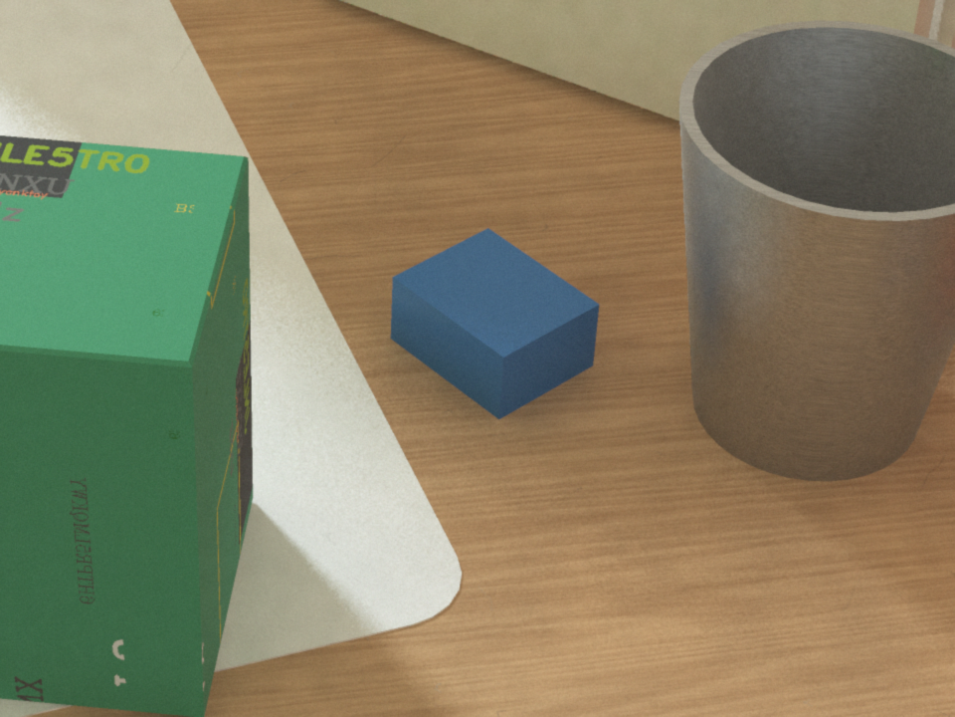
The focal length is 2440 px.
From this vantage point, how far off is the point at (x=200, y=597)? Give it in inches.
19.1 inches.
Give the depth of the block at (x=493, y=322) relative to the camera. Give it in inches.
23.0 inches.
Looking at this photo, is the point at (x=35, y=536) farther from the camera than the point at (x=249, y=518)?
Nope.
Depth estimate for the point at (x=226, y=541), please. Give it in inches.
20.4 inches.
Is it the case that the point at (x=29, y=192) lies farther from the camera than the point at (x=467, y=247)?
Nope.
